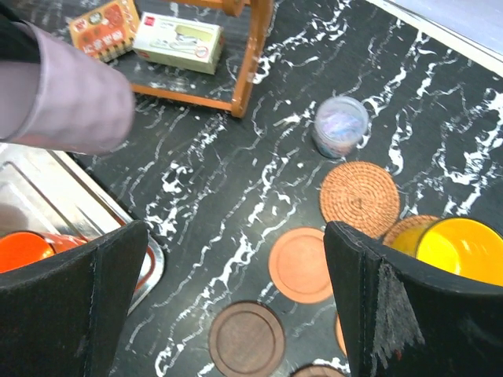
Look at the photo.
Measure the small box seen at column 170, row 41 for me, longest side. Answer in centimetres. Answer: 11.4 cm
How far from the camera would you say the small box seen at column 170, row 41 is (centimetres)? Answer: 40.4 cm
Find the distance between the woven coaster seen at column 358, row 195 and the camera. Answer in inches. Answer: 15.0 in
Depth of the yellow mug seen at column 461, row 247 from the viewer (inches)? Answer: 13.2 in
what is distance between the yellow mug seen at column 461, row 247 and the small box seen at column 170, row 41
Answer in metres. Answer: 0.430 m
